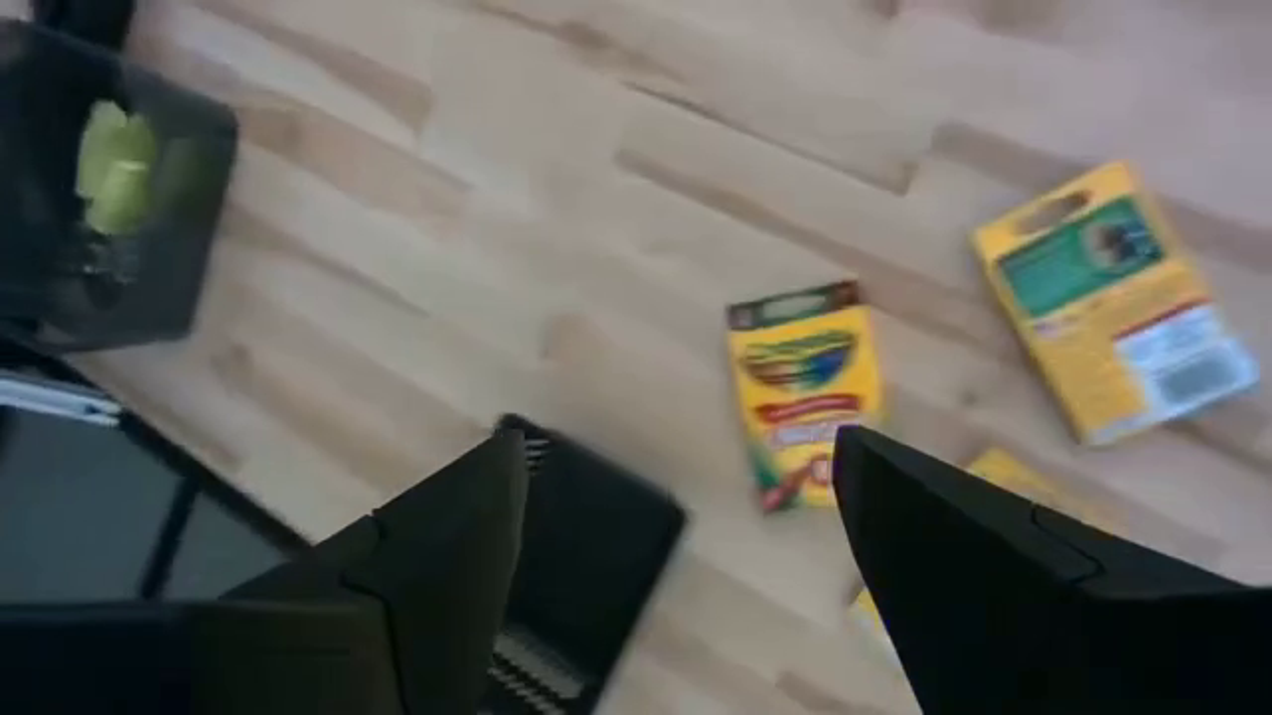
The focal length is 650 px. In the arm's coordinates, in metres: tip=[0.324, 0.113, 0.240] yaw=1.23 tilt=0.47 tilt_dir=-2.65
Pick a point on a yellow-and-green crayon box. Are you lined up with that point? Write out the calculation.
Yellow-and-green crayon box: at (801, 338)
Spot straight below the gripper: (824, 373)
Offset right in the picture ≈ -0.012 m
Offset up in the picture ≈ 0.018 m
Picture right, in the arm's axes = (cos(yaw), sin(yaw)) = (cos(1.23), sin(1.23)) = (0.334, 0.942)
Picture up, in the arm's axes = (-sin(yaw), cos(yaw)) = (-0.942, 0.334)
Move = offset right × picture right + offset up × picture up = -0.012 × (0.334, 0.942) + 0.018 × (-0.942, 0.334) = (-0.021, -0.005) m
New position = tip + move = (0.324, 0.113) + (-0.021, -0.005) = (0.303, 0.108) m
Distance to move = √((-0.021)² + (-0.005)²) = 0.022 m
Lined up (within 0.02 m)? 0.022 ≥ 0.02, so no
